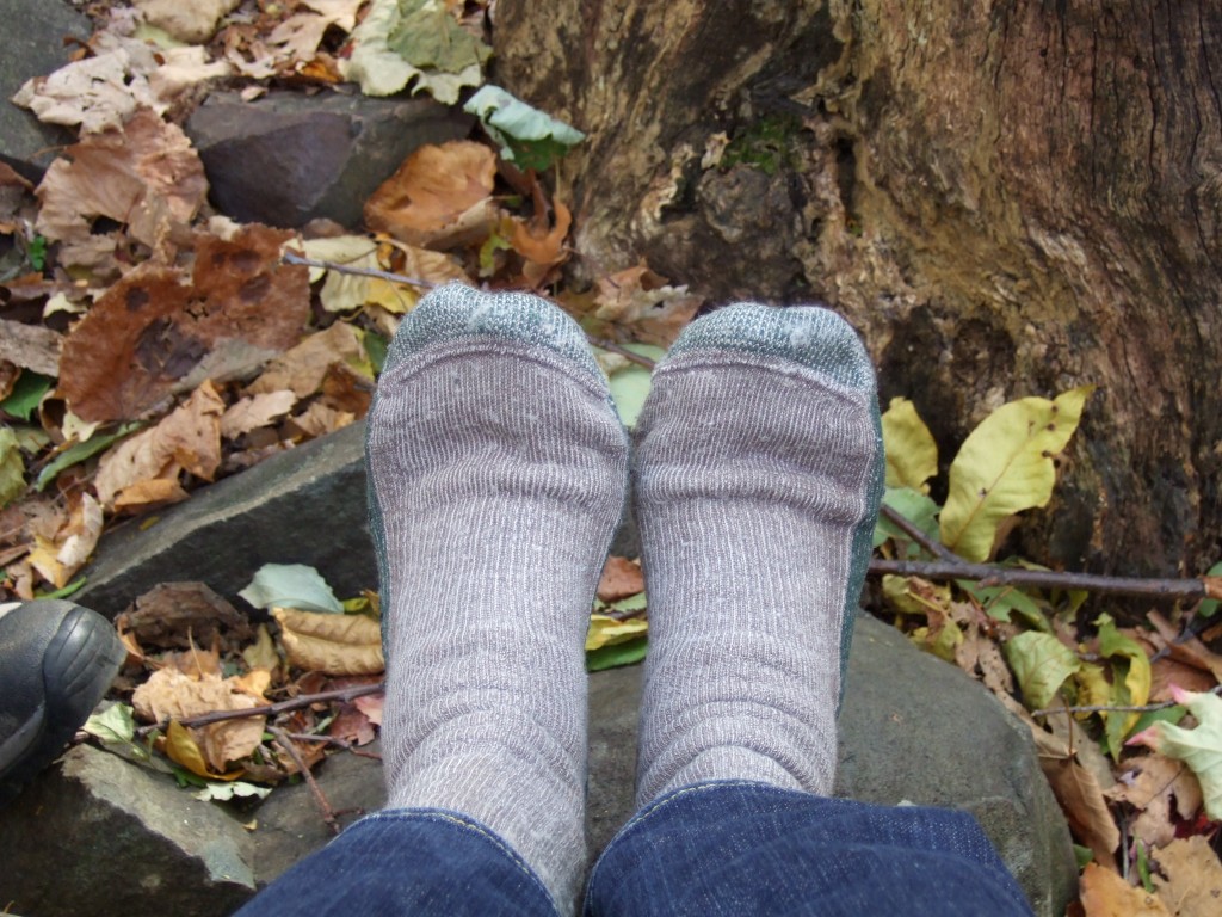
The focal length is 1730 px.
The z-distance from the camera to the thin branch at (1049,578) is 83.5 centimeters.
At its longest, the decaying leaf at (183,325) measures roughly 14.4 centimeters.
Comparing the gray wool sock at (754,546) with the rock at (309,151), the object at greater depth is the rock.
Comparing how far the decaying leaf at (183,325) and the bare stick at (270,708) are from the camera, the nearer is the bare stick.
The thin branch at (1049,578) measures 0.8 centimeters across.
